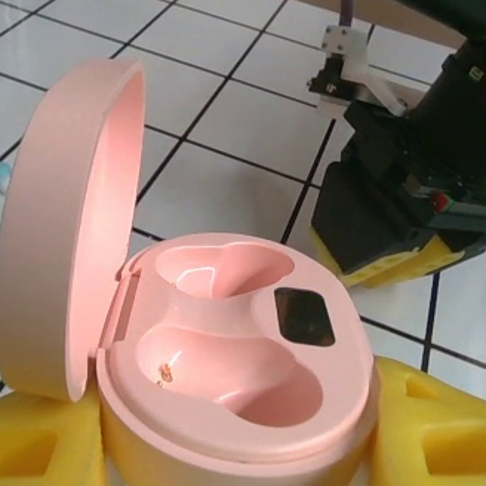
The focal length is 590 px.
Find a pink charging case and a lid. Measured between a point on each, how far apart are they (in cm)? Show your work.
Pink charging case: pixel (225, 347), depth ≈ 8.5 cm
Lid: pixel (73, 184), depth ≈ 6.3 cm
Difference across the image ≈ 2.9 cm
Depth difference = 8.5 - 6.3 = 2.2 cm
Total distance = √(difference across the image² + depth difference²) = √(2.9² + 2.2²) = 3.6 cm
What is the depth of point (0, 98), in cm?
45.2
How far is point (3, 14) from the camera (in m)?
0.55
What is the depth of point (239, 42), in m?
0.57
